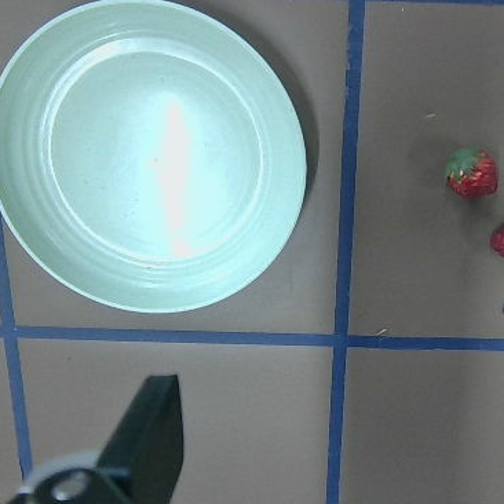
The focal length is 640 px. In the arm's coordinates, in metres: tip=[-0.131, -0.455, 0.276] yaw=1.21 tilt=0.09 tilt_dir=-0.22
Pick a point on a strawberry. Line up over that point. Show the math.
Strawberry: pixel (471, 170)
Spot straight below the gripper: (348, 165)
Offset right in the image ≈ 0.076 m
Offset up in the image ≈ 0.000 m
Image right, in the arm's axes = (cos(yaw), sin(yaw)) = (cos(1.21), sin(1.21)) = (0.353, 0.936)
Image up, in the arm's axes = (-sin(yaw), cos(yaw)) = (-0.936, 0.353)
Move = offset right × image right + offset up × image up = 0.076 × (0.353, 0.936) + 0.000 × (-0.936, 0.353) = (0.027, 0.071) m
New position = tip + move = (-0.131, -0.455) + (0.027, 0.071) = (-0.104, -0.384) m
Distance to move = √(0.027² + 0.071²) = 0.076 m
Lined up before the move (within 0.02 m)? 0.076 ≥ 0.02, so no
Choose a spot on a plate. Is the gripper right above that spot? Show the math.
Plate: pixel (146, 165)
Spot straight below the gripper: (348, 165)
Offset right in the image ≈ -0.133 m
Offset up in the image ≈ 0.003 m
Image right, in the arm's axes = (cos(yaw), sin(yaw)) = (cos(1.21), sin(1.21)) = (0.353, 0.936)
Image up, in the arm's axes = (-sin(yaw), cos(yaw)) = (-0.936, 0.353)
Move = offset right × image right + offset up × image up = -0.133 × (0.353, 0.936) + 0.003 × (-0.936, 0.353) = (-0.050, -0.123) m
New position = tip + move = (-0.131, -0.455) + (-0.050, -0.123) = (-0.181, -0.578) m
Distance to move = √((-0.050)² + (-0.123)²) = 0.133 m
Lined up (within 0.02 m)? 0.133 ≥ 0.02, so no
